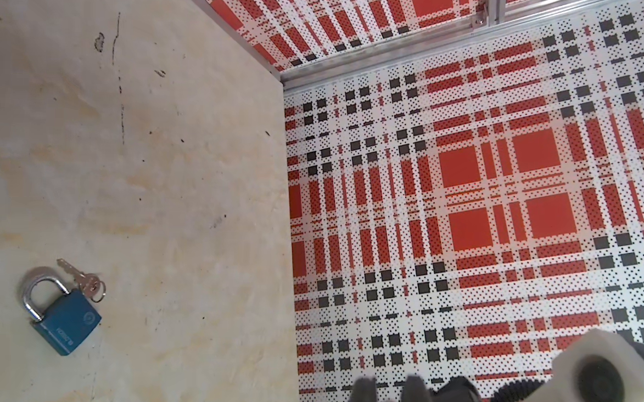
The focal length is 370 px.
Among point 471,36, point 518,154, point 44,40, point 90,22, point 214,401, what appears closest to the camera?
point 44,40

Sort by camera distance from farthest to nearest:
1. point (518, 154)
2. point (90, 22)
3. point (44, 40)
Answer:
1. point (518, 154)
2. point (90, 22)
3. point (44, 40)

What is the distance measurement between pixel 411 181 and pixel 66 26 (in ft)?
1.753

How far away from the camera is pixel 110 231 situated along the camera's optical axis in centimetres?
40.9

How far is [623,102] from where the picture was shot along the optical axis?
22.21 inches

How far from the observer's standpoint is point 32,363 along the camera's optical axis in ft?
1.100

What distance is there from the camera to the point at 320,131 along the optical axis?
2.671ft

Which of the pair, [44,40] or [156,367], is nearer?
[44,40]

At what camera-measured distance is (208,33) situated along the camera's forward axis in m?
0.599

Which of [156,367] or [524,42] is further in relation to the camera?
[524,42]

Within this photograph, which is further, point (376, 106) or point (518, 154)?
point (376, 106)

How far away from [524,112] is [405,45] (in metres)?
0.270

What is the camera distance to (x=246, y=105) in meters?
0.660

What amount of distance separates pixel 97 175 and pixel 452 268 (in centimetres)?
53.4

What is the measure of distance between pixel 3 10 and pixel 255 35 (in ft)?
1.375

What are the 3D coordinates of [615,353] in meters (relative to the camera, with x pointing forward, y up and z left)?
(0.128, -0.056, -0.115)

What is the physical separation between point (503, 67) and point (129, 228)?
0.655 meters

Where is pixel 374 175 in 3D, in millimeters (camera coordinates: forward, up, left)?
(745, 50, -112)

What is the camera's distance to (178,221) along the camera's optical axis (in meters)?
0.488

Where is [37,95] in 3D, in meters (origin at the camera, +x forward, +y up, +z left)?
(0.369, 0.087, 0.241)

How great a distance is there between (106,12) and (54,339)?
31.3cm

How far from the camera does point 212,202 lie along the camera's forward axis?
54.6 cm

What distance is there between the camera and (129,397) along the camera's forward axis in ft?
1.308
